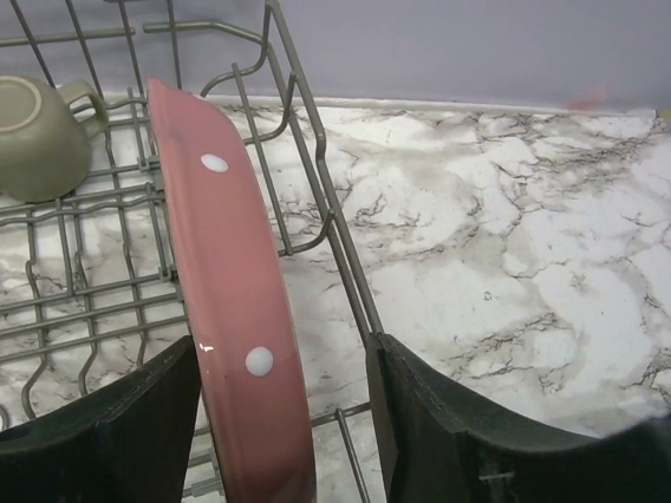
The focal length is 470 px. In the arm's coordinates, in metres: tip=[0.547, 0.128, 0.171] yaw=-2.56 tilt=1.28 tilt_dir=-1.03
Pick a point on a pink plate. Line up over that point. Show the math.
Pink plate: at (228, 270)
Spot straight below the gripper: (286, 347)
Error right in the image ≈ -0.018 m
Error up in the image ≈ 0.006 m
Image right, in the arm's axes = (cos(yaw), sin(yaw)) = (cos(-2.56), sin(-2.56)) = (-0.836, -0.549)
Image up, in the arm's axes = (-sin(yaw), cos(yaw)) = (0.549, -0.836)
Move = error right × image right + error up × image up = -0.018 × (-0.836, -0.549) + 0.006 × (0.549, -0.836) = (0.018, 0.005) m
New position = tip + move = (0.547, 0.128) + (0.018, 0.005) = (0.565, 0.133) m
Distance to move = √(0.018² + 0.005²) = 0.019 m
Lined up before moving (within 0.02 m)? 0.019 < 0.02, so yes
